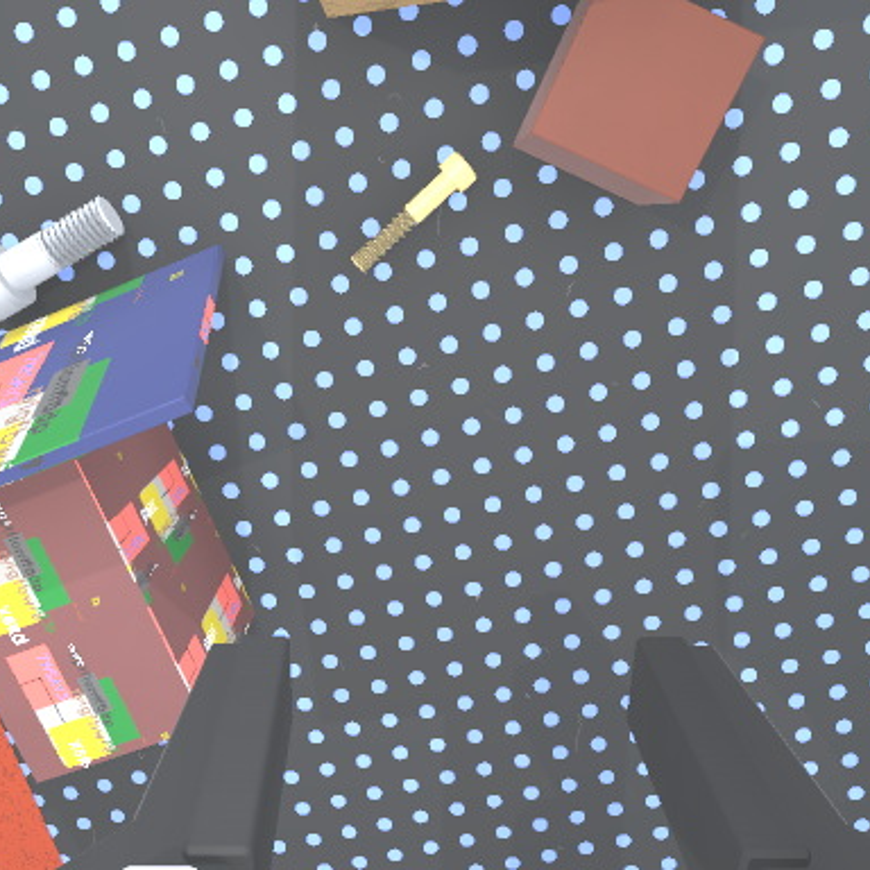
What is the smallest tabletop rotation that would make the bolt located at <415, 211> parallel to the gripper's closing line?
42°.
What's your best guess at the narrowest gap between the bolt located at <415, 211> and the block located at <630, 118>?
1.6 cm.
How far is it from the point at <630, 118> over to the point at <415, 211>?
8.0 cm.
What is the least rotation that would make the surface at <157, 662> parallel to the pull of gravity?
90°.
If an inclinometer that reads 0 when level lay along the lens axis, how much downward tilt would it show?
75°.
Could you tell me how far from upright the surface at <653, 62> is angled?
90°.
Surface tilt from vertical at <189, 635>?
0°.
